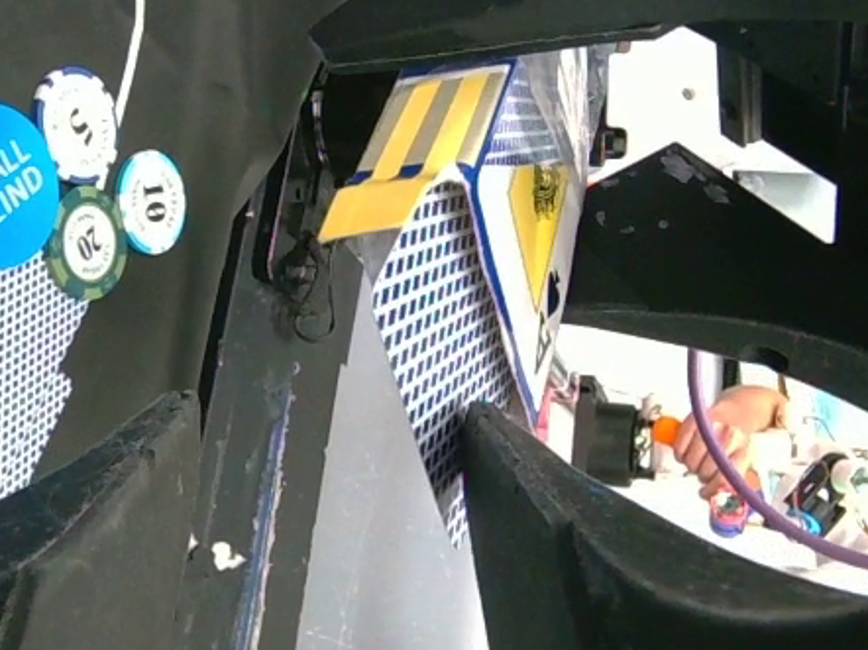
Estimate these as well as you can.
distance from fingertips to the chip at <85, 246> ... 17.4 cm
